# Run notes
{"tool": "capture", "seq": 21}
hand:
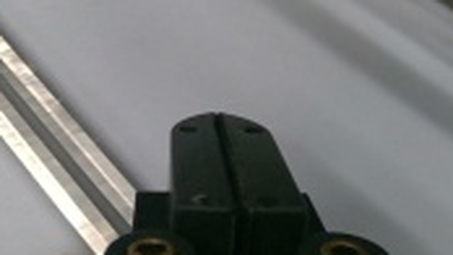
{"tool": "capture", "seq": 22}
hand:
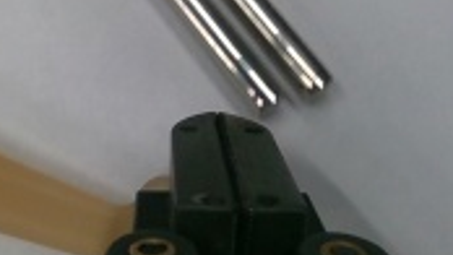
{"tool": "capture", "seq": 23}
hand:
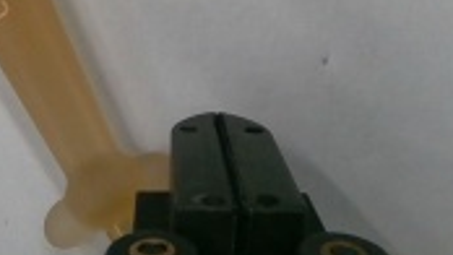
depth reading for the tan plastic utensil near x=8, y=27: 4.3 inches
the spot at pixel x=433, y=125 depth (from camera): 4.7 inches
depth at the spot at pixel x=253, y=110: 4.6 inches
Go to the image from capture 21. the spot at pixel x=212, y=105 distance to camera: 5.7 inches
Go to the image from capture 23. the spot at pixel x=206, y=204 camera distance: 3.0 inches
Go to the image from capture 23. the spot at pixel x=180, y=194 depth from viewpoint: 3.0 inches
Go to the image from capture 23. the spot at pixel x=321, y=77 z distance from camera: 4.7 inches
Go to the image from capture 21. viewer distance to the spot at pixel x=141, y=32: 6.0 inches
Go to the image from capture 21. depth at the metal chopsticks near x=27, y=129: 5.6 inches
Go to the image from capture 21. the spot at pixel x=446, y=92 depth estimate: 5.8 inches
